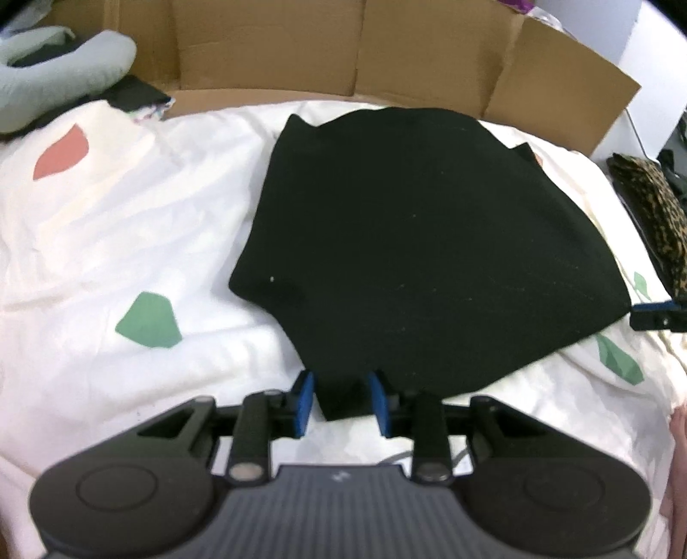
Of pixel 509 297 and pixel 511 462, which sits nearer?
pixel 511 462

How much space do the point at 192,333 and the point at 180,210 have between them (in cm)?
11.5

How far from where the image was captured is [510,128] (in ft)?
1.293

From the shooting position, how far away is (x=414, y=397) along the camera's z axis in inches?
3.89

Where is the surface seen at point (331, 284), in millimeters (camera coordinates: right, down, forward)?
(-6, -11, 197)

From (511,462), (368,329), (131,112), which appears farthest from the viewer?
(131,112)

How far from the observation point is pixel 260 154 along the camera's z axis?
280 millimetres

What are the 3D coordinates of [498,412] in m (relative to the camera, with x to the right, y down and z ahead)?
(0.045, 0.032, 0.080)

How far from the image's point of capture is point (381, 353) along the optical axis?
17.5cm

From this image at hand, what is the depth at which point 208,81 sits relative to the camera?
415 millimetres

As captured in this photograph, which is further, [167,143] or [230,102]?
[230,102]

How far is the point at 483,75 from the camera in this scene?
35.6cm

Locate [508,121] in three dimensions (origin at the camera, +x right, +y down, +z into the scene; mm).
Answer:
(273, -292, 406)

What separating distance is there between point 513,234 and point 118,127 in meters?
0.425

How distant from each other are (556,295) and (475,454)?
0.645 ft

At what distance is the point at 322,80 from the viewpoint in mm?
415

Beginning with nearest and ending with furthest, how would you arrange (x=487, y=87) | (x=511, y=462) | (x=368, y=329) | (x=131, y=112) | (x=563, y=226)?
1. (x=511, y=462)
2. (x=368, y=329)
3. (x=563, y=226)
4. (x=131, y=112)
5. (x=487, y=87)

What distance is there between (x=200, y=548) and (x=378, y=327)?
158 millimetres

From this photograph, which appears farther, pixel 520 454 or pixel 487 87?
pixel 487 87

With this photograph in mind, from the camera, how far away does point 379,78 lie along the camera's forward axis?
0.402 meters

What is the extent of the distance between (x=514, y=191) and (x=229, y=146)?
28.2cm

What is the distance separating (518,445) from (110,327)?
233 millimetres

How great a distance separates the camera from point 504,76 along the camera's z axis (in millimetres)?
342
